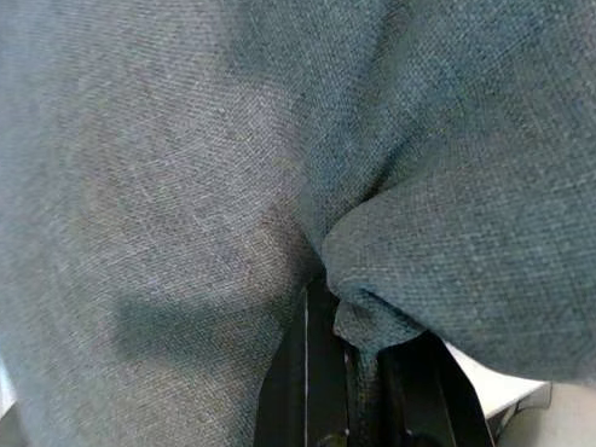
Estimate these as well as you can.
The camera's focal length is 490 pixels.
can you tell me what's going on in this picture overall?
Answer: a piece of woven grey-blue cloth fills most of the view, very close to the camera. part of it is bunched up at the dark gripper fingers near the bottom. a bit of a white surface shows in the lower right.
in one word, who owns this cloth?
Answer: unknown
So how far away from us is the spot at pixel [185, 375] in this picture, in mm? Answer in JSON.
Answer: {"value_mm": 102}
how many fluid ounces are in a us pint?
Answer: 16 fluid ounces
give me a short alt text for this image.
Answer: close-up of grey-blue woven cloth bunched at a black gripper.
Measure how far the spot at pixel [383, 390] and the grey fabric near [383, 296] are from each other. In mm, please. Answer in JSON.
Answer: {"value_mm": 15}
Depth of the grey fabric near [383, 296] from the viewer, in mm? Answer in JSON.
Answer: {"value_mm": 69}
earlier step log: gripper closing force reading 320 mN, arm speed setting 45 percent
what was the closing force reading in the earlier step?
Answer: 320 mN
